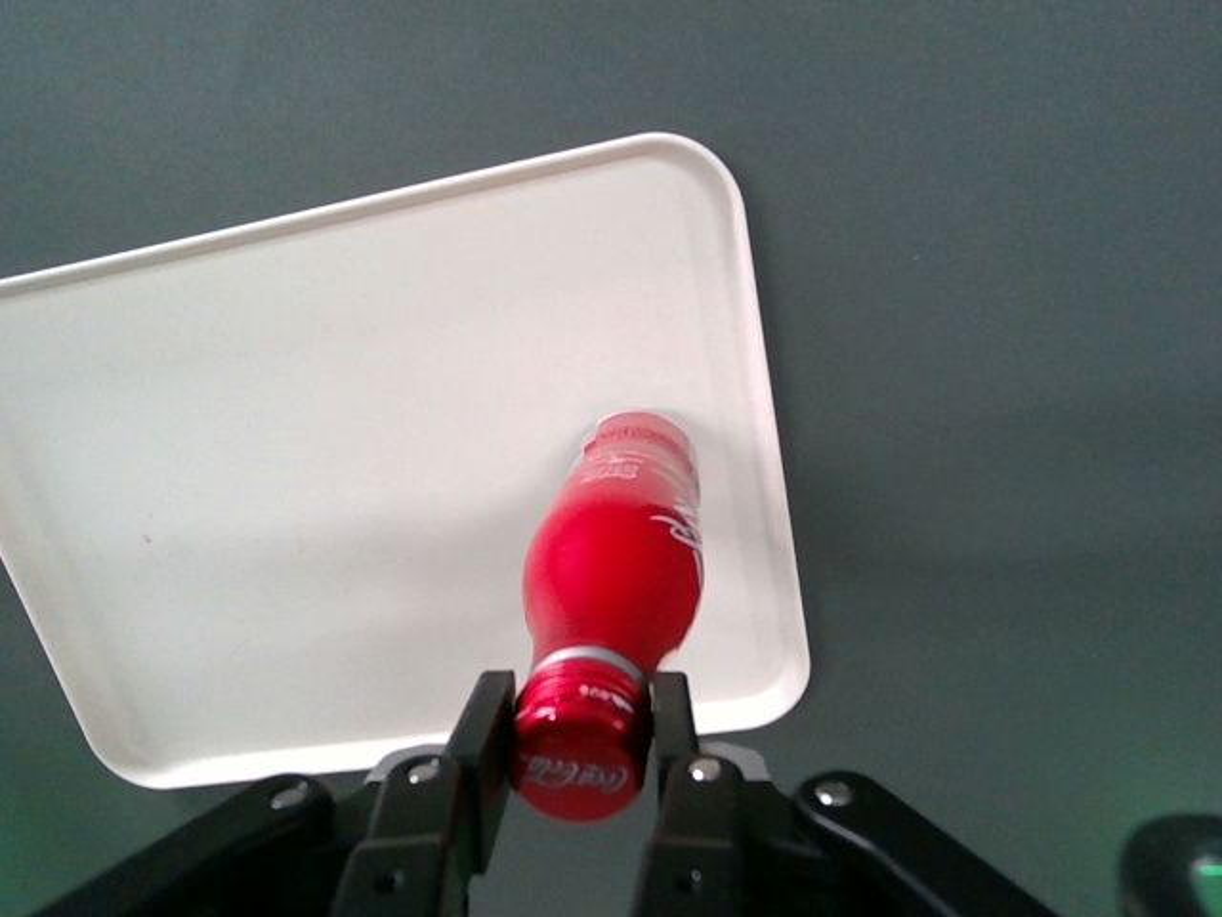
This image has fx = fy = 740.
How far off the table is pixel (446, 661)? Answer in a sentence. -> Pixel (446, 661) is 0.0 cm above the table.
